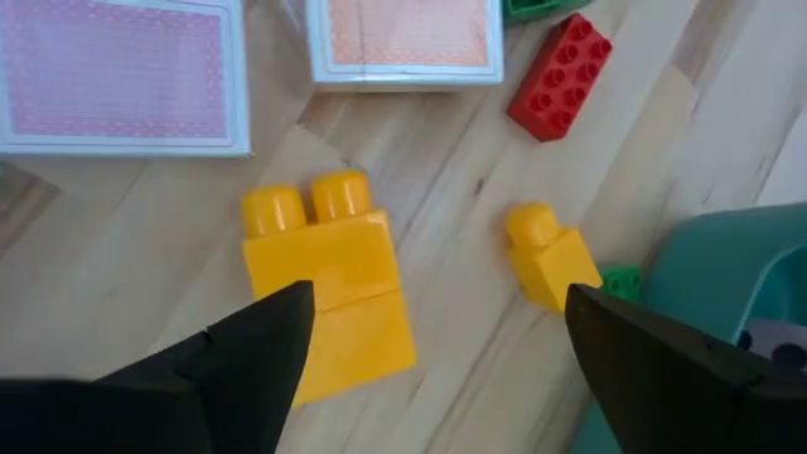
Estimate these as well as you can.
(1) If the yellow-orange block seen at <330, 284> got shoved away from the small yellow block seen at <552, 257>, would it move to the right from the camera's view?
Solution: No.
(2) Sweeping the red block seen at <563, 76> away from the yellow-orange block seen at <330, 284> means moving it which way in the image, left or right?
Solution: Right.
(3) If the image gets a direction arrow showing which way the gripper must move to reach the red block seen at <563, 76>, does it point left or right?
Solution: Right.
